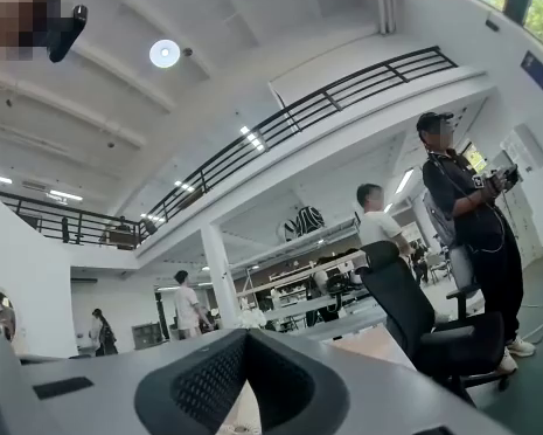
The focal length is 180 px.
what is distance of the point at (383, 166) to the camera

3.13 m

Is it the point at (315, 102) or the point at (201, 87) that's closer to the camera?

The point at (315, 102)

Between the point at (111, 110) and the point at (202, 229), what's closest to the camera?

The point at (202, 229)

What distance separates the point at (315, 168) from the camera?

2.26 m

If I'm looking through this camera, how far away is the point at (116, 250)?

3.00 m

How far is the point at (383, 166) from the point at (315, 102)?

1.73 m

